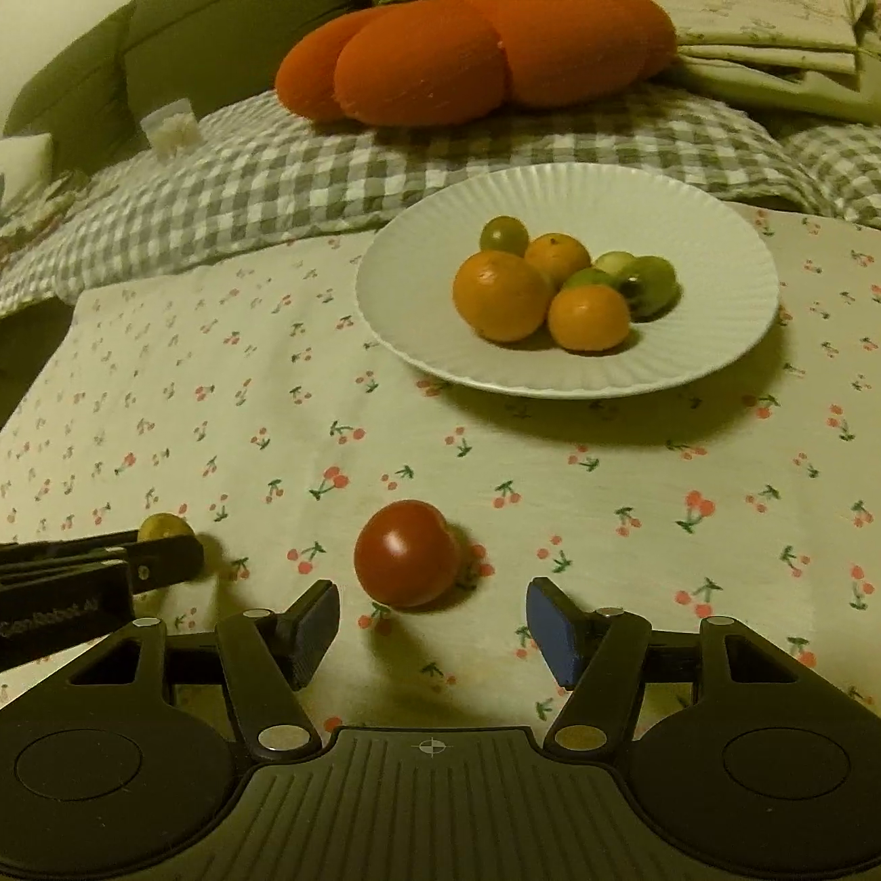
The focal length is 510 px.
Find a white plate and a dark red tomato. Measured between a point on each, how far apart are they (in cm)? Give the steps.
White plate: at (611, 206), depth: about 26.7 cm
Dark red tomato: at (404, 551), depth: about 16.6 cm
Difference across the image: about 22.2 cm
Depth difference = 26.7 - 16.6 = 10.1 cm
Total distance = sqrt(difference across the image^2 + depth difference^2) = sqrt(22.2^2 + 10.1^2) = 24.4 cm
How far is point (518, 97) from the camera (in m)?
0.29
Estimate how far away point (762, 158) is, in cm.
26.0
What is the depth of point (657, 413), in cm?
20.4
